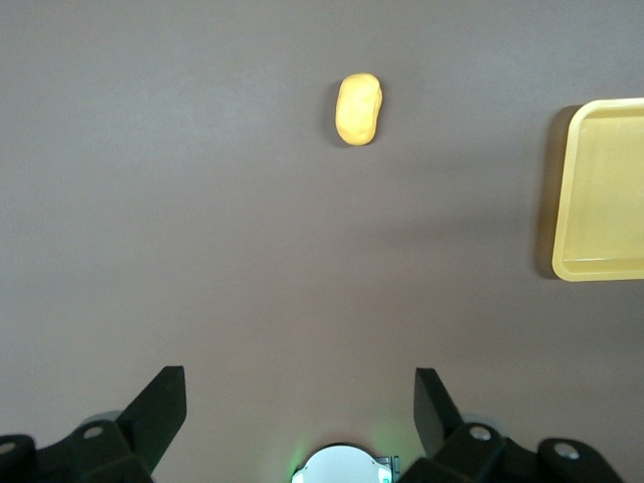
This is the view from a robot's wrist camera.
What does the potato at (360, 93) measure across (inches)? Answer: 2.2 inches
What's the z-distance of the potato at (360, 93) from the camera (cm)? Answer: 50.2 centimetres
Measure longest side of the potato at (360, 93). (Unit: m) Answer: 0.092 metres
